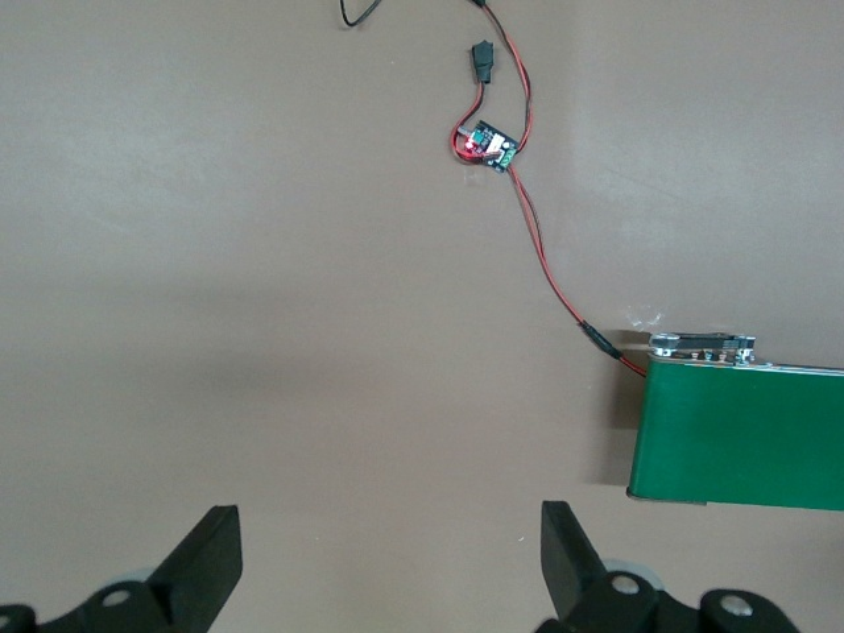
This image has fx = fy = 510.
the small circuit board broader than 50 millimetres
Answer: No.
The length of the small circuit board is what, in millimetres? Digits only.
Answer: 50
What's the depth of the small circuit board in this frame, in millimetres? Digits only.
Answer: 532
